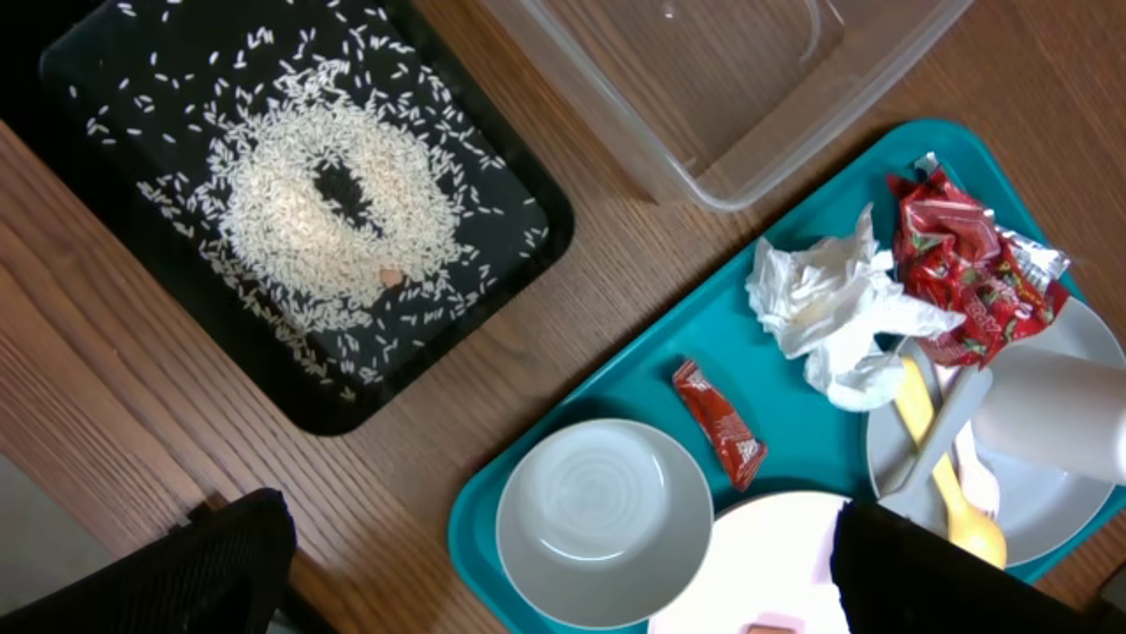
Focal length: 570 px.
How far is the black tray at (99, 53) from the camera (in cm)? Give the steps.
True span ≈ 20.2 cm
Edge pixels: (157, 278), (437, 39)
Span in pixels = √((437 − 157)² + (278 − 39)²) = 368 px
Depth = focal length × true span / span in pixels = 570 × 20.2 / 368 = 31.3 cm
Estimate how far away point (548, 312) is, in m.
0.35
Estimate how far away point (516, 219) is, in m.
0.34
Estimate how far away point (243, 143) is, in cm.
31.5
